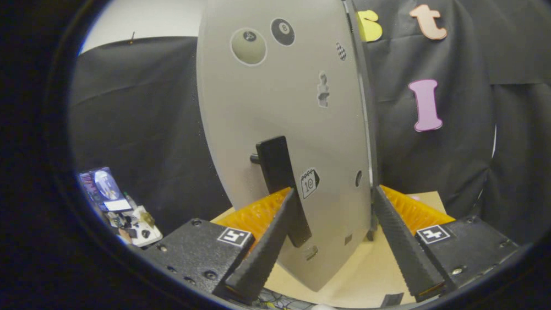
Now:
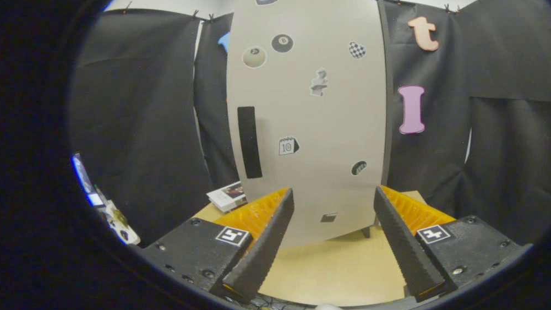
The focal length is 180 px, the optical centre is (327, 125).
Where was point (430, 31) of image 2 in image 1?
[435, 19]
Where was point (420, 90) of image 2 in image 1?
[433, 83]
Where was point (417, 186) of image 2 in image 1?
[438, 186]
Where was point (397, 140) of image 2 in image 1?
[414, 139]
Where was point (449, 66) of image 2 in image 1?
[462, 54]
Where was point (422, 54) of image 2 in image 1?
[430, 44]
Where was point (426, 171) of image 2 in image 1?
[449, 170]
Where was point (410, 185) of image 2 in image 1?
[430, 185]
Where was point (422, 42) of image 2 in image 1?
[428, 31]
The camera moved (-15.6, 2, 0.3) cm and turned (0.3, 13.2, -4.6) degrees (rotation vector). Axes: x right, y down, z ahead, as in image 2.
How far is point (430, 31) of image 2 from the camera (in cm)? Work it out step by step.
Same point in image 1: (435, 19)
Lens distortion: too large to triangulate
Depth ~ 87.5 cm
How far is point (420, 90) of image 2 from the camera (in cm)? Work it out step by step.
Same point in image 1: (433, 83)
Lens distortion: too large to triangulate
Depth ~ 93.6 cm
